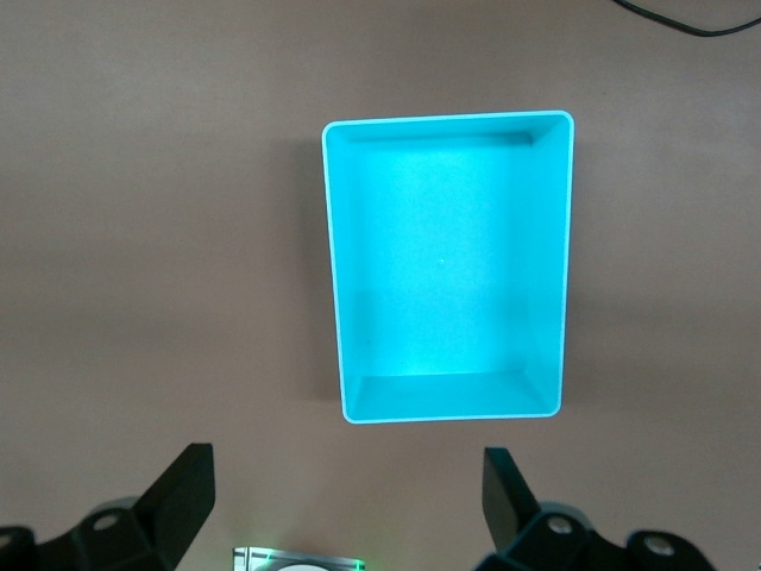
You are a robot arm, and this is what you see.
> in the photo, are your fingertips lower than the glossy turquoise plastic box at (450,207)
yes
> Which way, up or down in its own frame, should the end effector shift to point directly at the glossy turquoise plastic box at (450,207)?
up
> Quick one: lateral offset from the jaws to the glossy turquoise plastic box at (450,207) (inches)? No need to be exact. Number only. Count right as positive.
4
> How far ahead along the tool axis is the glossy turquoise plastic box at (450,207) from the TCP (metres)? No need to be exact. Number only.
0.41
